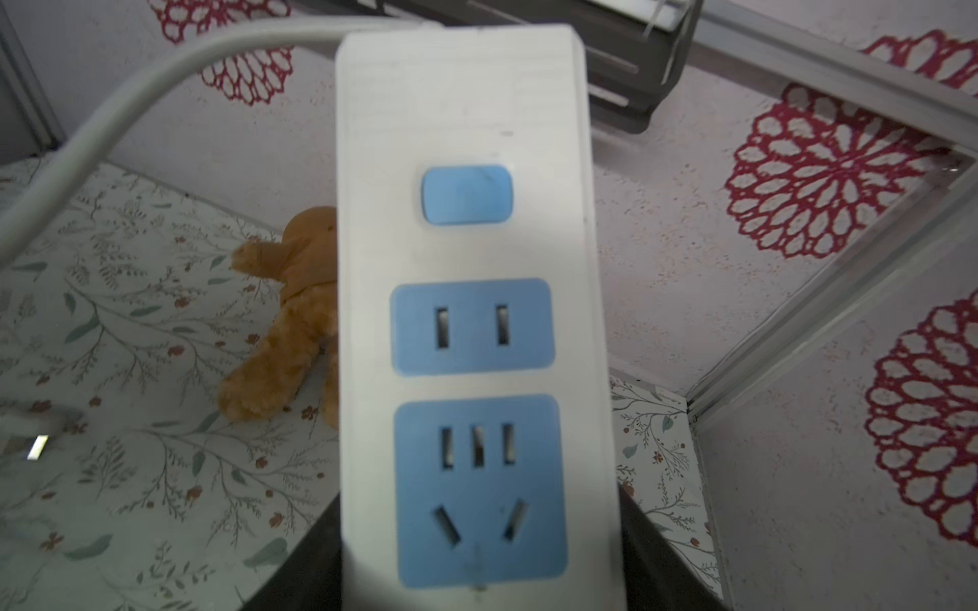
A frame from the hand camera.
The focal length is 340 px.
Input: Tell me how wide the blue switch is. I need it in mm.
Output: 13 millimeters
Input: Distance from the power strip seen at x=497, y=321 to the brown plush seen at x=297, y=261?
Options: 412 millimeters | 800 millimeters
Output: 412 millimeters
Input: Longest side of the blue switch — how long? I need it in mm.
Output: 21 millimeters
